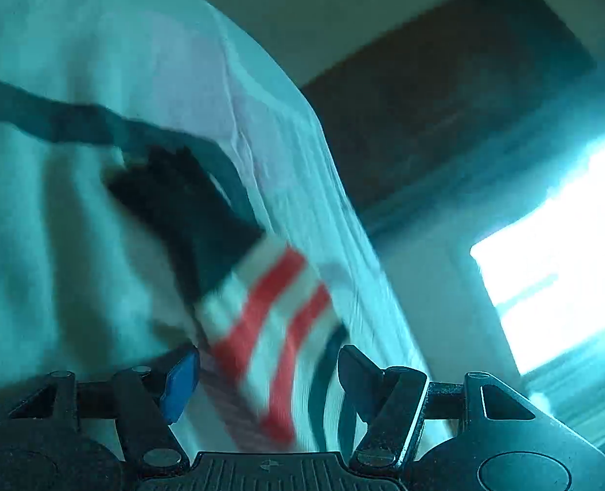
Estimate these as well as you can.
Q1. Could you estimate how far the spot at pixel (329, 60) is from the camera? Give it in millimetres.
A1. 1836mm.

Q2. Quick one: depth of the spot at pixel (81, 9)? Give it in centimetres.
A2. 11.0cm.

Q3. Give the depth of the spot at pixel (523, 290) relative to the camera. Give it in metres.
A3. 1.697m.

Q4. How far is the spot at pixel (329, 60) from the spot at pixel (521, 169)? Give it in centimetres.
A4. 115.7cm.

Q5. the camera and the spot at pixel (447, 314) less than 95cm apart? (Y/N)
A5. N.

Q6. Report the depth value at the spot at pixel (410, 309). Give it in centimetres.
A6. 176.6cm.

